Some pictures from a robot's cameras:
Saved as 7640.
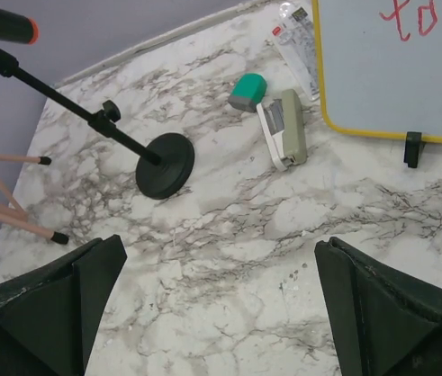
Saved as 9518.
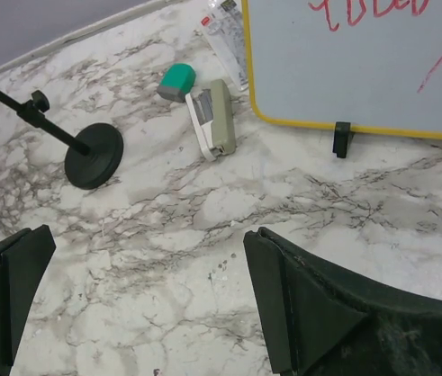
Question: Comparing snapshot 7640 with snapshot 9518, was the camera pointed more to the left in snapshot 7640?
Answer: yes

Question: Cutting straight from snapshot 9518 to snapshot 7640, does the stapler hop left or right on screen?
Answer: right

